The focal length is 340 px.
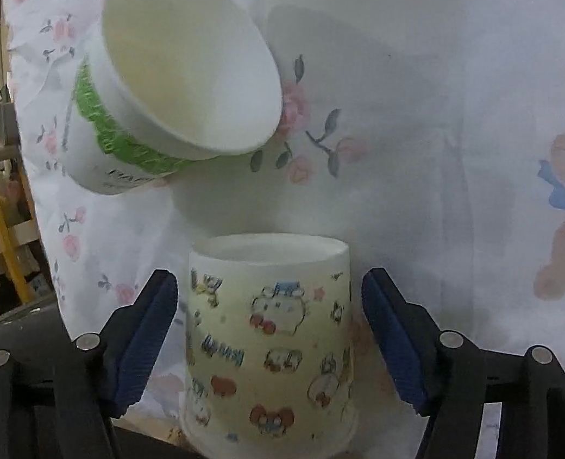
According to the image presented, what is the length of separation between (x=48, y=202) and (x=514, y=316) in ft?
0.999

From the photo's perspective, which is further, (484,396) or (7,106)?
(7,106)

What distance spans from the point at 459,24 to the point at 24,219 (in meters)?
2.111

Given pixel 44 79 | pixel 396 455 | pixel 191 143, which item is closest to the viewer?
pixel 191 143

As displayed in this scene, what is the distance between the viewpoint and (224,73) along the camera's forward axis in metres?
0.097

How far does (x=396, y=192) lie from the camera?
10.5cm

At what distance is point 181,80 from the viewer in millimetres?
83

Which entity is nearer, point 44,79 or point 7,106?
point 44,79

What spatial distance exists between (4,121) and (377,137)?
61.77 inches

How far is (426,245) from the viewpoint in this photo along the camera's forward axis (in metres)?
0.105

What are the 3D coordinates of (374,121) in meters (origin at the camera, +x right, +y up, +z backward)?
(0.030, 0.034, -0.101)

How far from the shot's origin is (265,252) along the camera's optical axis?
0.099 meters

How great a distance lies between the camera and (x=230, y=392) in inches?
3.50

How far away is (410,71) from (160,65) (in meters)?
0.074

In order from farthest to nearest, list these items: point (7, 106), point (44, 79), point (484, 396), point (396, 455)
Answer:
point (7, 106) > point (44, 79) > point (396, 455) > point (484, 396)

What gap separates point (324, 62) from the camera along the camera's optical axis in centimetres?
10.3

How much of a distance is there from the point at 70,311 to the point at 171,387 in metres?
0.112

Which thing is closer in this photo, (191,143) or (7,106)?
(191,143)

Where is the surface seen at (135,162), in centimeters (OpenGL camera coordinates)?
(-4.6, 2.0, -9.7)

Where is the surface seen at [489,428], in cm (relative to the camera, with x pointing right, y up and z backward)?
(8.6, -8.7, -10.2)

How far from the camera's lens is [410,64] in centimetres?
8.9

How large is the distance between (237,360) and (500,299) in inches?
3.45

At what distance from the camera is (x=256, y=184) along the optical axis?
13.3 centimetres
